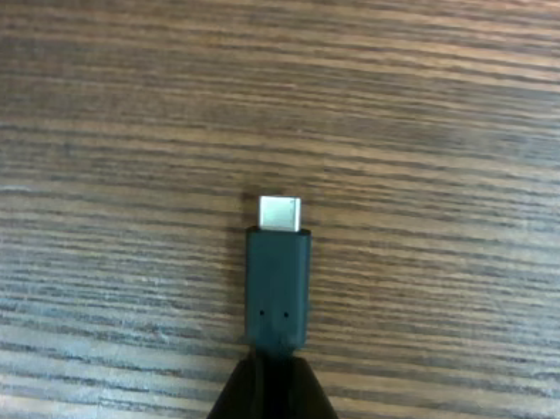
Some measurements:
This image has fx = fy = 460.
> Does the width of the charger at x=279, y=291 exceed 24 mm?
No.
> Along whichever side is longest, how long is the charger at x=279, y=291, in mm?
Roughly 31 mm.
